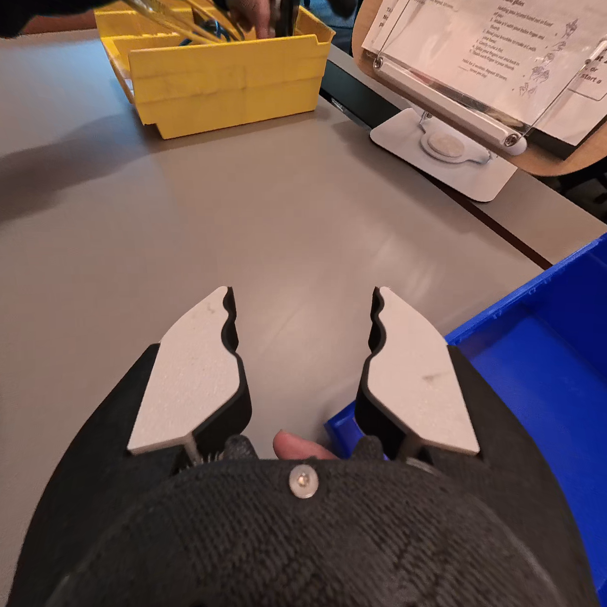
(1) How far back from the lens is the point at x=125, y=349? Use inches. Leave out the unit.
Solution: 9.1
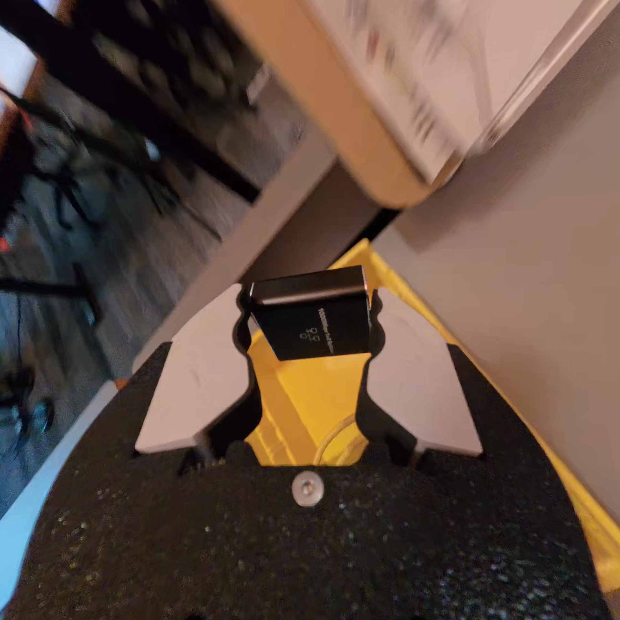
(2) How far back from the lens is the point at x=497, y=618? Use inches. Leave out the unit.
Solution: 1.4
